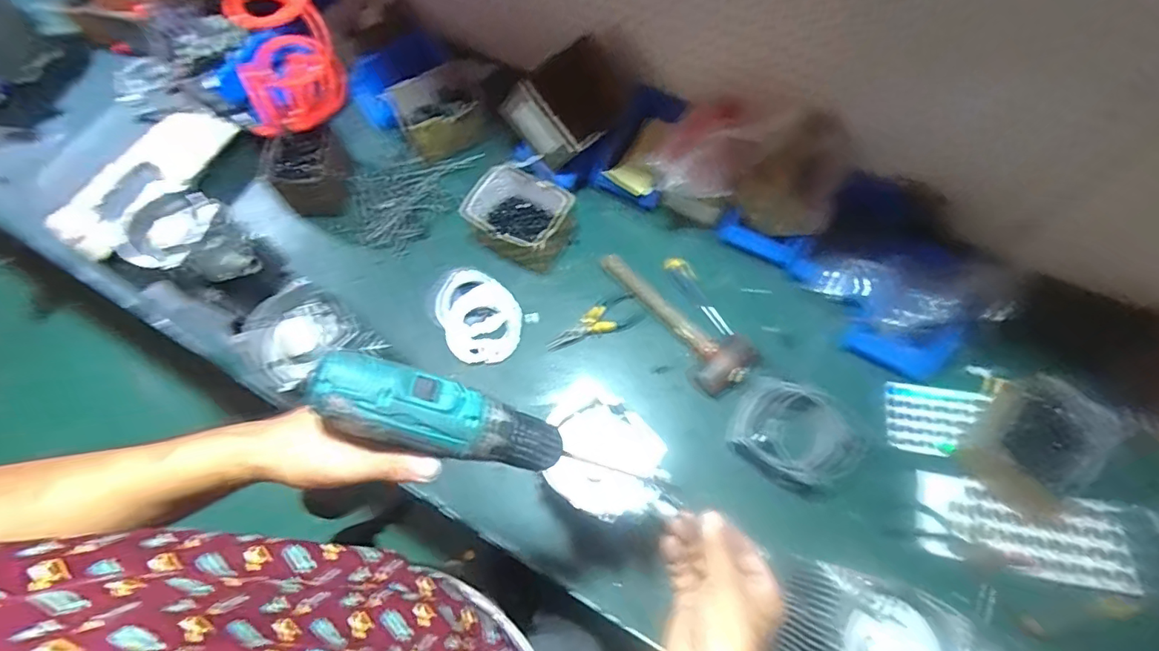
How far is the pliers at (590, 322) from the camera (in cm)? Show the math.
Edges: (548, 344), (645, 314)
Actual size across the view ≈ 16.1 cm
Size in pixels = √((645 - 548)² + (344 - 314)²) = 102 px
Focal length ≈ 500 px
Depth = focal length × actual size / size in pixels = 500 × 16.1 / 102 = 78.9 cm
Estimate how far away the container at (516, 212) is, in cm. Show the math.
Edges: (468, 192), (569, 242)
Actual size across the view ≈ 18.5 cm
Size in pixels = √((569 - 468)² + (242 - 192)²) = 113 px
Depth = focal length × actual size / size in pixels = 500 × 18.5 / 113 = 81.9 cm
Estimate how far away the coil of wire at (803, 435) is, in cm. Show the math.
Edges: (733, 412), (859, 461)
Actual size across the view ≈ 18.6 cm
Size in pixels = √((859 - 733)² + (461 - 412)²) = 135 px
Depth = focal length × actual size / size in pixels = 500 × 18.6 / 135 = 68.9 cm
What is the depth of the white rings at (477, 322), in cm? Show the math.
Edges: (477, 269), (477, 365)
Actual size across the view ≈ 15.2 cm
Size in pixels = 365 - 269 = 96 px
Depth = focal length × actual size / size in pixels = 500 × 15.2 / 96 = 79.2 cm
